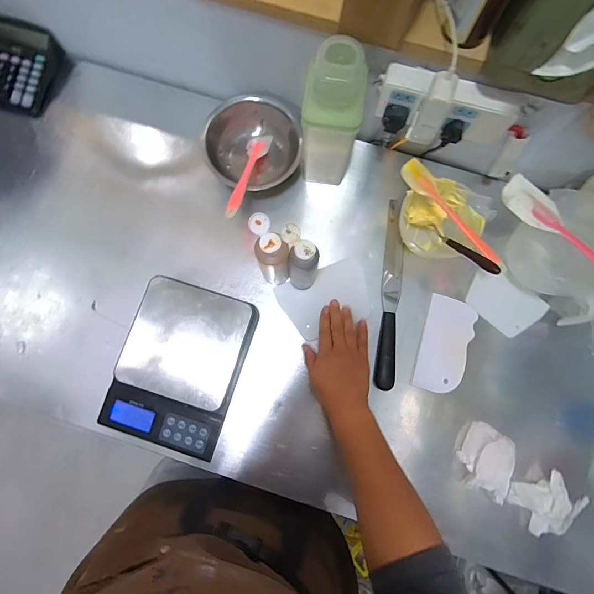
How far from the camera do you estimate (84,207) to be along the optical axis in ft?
2.02

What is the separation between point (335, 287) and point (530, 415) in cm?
68.2

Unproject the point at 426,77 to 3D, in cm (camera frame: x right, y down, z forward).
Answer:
(16.5, -28.0, 43.7)

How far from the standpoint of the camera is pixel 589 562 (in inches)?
23.77

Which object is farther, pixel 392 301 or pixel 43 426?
pixel 43 426

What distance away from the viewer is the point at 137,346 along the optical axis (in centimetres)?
50.2

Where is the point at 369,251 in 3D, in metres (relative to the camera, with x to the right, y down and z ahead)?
(0.122, -0.076, 0.575)

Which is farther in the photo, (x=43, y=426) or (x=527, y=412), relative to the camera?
(x=43, y=426)

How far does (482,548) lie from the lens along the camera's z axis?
3.017 feet

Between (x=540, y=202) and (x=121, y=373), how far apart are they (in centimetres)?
64.6

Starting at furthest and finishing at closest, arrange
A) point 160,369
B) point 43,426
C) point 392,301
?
point 43,426 > point 392,301 > point 160,369

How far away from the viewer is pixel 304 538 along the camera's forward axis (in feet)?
1.55

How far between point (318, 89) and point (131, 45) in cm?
42.0

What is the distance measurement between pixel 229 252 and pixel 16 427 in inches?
51.97

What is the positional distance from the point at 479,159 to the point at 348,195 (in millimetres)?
228

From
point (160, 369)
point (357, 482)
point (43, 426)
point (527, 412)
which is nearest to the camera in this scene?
point (357, 482)

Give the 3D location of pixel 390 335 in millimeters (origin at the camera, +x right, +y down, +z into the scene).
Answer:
(150, 62, 547)

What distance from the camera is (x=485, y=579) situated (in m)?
0.69

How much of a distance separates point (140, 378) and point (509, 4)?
64.4 centimetres

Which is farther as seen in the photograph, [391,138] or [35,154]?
[35,154]

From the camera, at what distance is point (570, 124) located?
472mm

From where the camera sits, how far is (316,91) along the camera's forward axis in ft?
1.42

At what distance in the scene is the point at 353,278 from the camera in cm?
57.1
